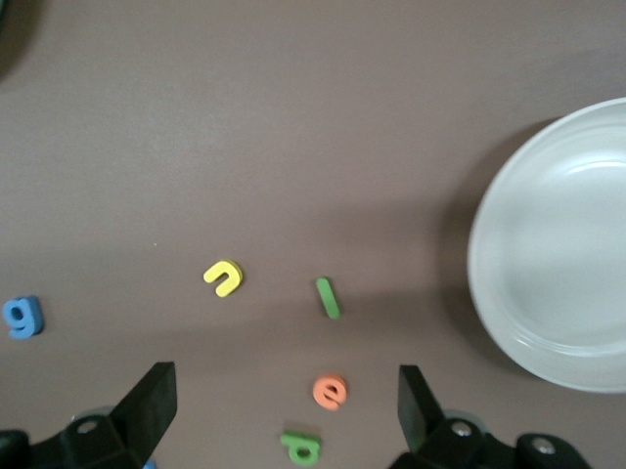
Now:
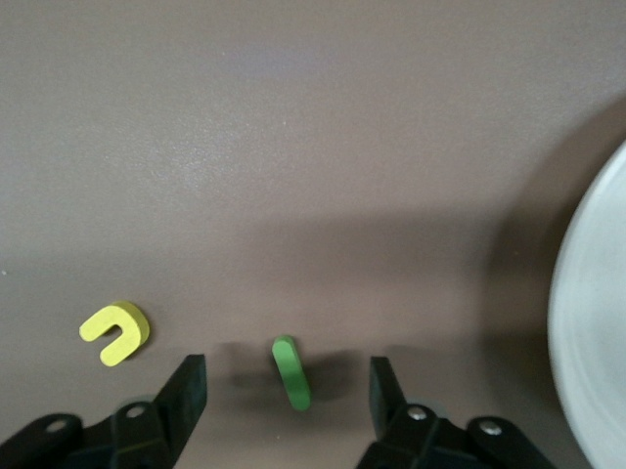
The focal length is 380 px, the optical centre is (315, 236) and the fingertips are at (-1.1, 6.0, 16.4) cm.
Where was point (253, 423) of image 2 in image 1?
[305, 328]
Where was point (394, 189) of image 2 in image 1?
[386, 189]
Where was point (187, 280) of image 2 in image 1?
[264, 245]
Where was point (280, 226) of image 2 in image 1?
[320, 212]
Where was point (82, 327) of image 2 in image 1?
[205, 274]
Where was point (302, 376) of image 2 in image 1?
[335, 299]
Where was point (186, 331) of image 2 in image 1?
[264, 275]
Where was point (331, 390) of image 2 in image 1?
[352, 307]
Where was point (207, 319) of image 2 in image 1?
[277, 268]
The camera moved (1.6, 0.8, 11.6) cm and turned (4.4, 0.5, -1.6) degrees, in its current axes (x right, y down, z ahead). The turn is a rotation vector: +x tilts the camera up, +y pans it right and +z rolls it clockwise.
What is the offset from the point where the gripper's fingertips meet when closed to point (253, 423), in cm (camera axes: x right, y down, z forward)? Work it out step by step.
Match in image 1: (305, 328)
Lens distortion: small
Without the rotation = (305, 328) rotated by (-4.4, -0.5, 1.6) degrees = (298, 359)
Disparity in y = 359 - 423 = -64 px
Pixels from centre = 359 - 236 = 123 px
Depth = (focal length * move down - pixels from centre * move ahead) / disparity = (380 * 0.8 - 123 * 11.6) / (-64) = (304 - 1426.8) / (-64) = -1122.8 / (-64) = 17.5 cm
Right of the camera = (x - centre x) * depth / focal length = (253 - 315) * 17.5 / 380 = -2.9 cm
Down from the camera = (y - centre y) * depth / focal length = (423 - 236) * 17.5 / 380 = 8.6 cm
From the fingertips = (right, down, depth) - fingertips = (-2.9, 8.6, 17.5) - (-1.1, 6.0, 16.4) = (-1.8, 2.6, 1.1) cm
Between the fingers? no
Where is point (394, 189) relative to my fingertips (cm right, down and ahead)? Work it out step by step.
Match in image 1: (386, 189)
Lens distortion: small
Without the rotation = (386, 189) rotated by (-4.4, -0.5, 1.6) degrees = (383, 220)
Disparity in y = 220 - 189 = 31 px
Pixels from centre = 220 - 236 = -16 px
Depth = (focal length * move down - pixels from centre * move ahead) / disparity = (380 * 0.8 - (-16) * 11.6) / 31 = (304 - (-185.6)) / 31 = 489.6 / 31 = 15.8 cm
Right of the camera = (x - centre x) * depth / focal length = (394 - 315) * 15.8 / 380 = 3.3 cm
Down from the camera = (y - centre y) * depth / focal length = (189 - 236) * 15.8 / 380 = -2.0 cm
From the fingertips = (right, down, depth) - fingertips = (3.3, -2.0, 15.8) - (-1.1, 6.0, 16.4) = (4.4, -8.0, -0.6) cm
Between the fingers? no
